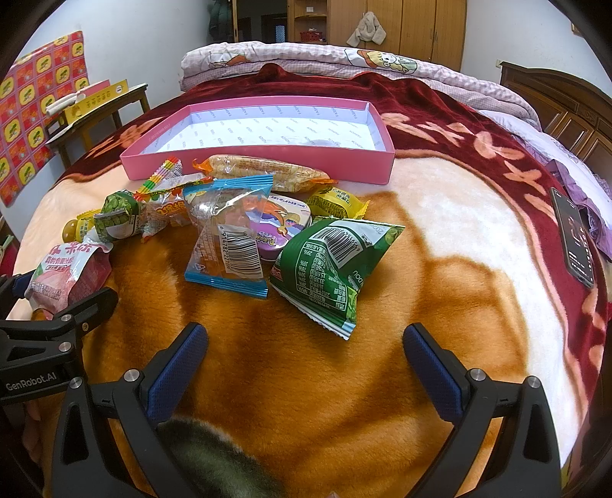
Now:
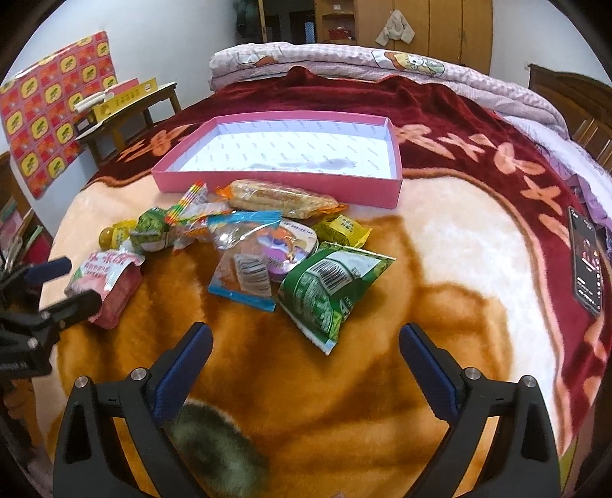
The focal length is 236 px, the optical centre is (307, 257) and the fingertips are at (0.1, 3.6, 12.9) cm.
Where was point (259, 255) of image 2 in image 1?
[247, 228]
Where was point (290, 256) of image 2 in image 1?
[283, 230]
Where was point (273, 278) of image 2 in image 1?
[264, 257]
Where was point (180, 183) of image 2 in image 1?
[150, 168]
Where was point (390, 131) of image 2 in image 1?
[372, 114]
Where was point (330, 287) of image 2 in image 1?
[338, 259]
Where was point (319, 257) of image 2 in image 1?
[319, 226]
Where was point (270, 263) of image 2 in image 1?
[259, 239]
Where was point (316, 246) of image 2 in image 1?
[310, 220]
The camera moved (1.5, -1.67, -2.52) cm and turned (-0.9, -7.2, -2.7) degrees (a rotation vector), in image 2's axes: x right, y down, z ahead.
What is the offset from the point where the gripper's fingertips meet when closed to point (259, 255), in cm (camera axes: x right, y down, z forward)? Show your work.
Match in image 1: (247, 228)
Lens distortion: small
Without the rotation = (247, 228) rotated by (0.9, 7.2, 2.7) degrees = (279, 223)
Disparity in y = 223 - 255 = -32 px
Pixels from centre = 223 - 257 = -34 px
Depth = (focal length × move down - pixels from centre × move ahead) / disparity = (236 × (-1.67) - (-34) × (-2.52)) / (-32) = (-394.12 - 85.68) / (-32) = -479.8 / (-32) = 15.0 cm
Right of the camera = (x - centre x) × depth / focal length = (259 - 307) × 15.0 / 236 = -3.1 cm
Down from the camera = (y - centre y) × depth / focal length = (255 - 257) × 15.0 / 236 = -0.1 cm
Offset = (right, down, depth) - fingertips = (-3.1, -0.1, 15.0) - (0.1, 3.6, 12.9) = (-3.2, -3.7, 2.1) cm
Between the fingers? no
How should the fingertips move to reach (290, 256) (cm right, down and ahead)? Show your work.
Match in image 1: (283, 230)
Lens distortion: small
Without the rotation = (283, 230) rotated by (0.9, 7.2, 2.7) degrees = (314, 226)
Disparity in y = 226 - 256 = -30 px
Pixels from centre = 226 - 257 = -31 px
Depth = (focal length × move down - pixels from centre × move ahead) / disparity = (236 × (-1.67) - (-31) × (-2.52)) / (-30) = (-394.12 - 78.12) / (-30) = -472.24 / (-30) = 15.7 cm
Right of the camera = (x - centre x) × depth / focal length = (290 - 307) × 15.7 / 236 = -1.1 cm
Down from the camera = (y - centre y) × depth / focal length = (256 - 257) × 15.7 / 236 = -0.1 cm
Offset = (right, down, depth) - fingertips = (-1.1, -0.1, 15.7) - (0.1, 3.6, 12.9) = (-1.2, -3.7, 2.8) cm
Between the fingers? no
